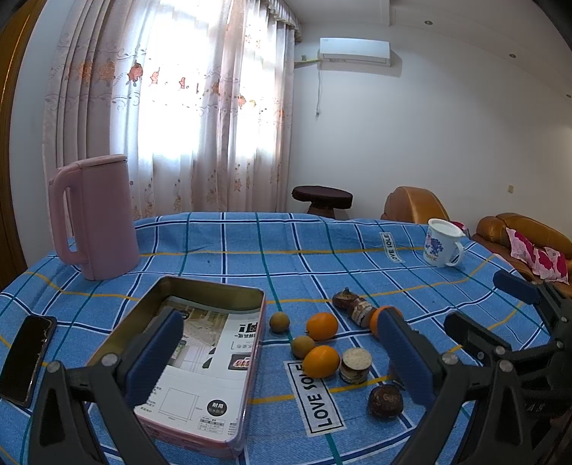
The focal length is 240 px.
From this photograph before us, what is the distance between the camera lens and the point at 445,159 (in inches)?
82.31

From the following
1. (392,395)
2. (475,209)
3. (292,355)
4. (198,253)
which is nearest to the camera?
(392,395)

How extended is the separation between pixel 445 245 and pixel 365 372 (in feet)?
1.348

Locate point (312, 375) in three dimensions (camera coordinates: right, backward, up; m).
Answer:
(0.028, -0.203, -0.143)

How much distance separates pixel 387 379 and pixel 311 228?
36.5 centimetres

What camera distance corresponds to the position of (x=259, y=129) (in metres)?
2.010

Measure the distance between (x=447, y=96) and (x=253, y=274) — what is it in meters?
2.901

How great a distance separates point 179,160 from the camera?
119.2cm

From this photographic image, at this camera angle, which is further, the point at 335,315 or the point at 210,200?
the point at 210,200

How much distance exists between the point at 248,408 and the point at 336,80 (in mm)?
2890

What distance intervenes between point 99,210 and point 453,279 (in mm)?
724

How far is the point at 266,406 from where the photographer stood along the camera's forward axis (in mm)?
173

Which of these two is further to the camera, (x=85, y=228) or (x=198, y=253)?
(x=198, y=253)

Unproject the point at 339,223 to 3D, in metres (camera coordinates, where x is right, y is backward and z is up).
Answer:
(0.127, -0.541, 0.022)

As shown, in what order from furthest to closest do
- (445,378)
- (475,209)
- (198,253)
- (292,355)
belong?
(475,209) → (198,253) → (292,355) → (445,378)

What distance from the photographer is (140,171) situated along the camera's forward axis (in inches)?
37.69

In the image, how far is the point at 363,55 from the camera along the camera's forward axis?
6.287ft

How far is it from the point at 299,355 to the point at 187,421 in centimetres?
14.1

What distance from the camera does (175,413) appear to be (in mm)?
146

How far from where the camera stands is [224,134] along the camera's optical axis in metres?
1.497

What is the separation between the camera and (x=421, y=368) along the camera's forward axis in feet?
0.205

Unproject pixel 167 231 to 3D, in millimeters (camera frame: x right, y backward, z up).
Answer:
(-259, -464, 3)

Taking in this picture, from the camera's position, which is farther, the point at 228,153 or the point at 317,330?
the point at 228,153
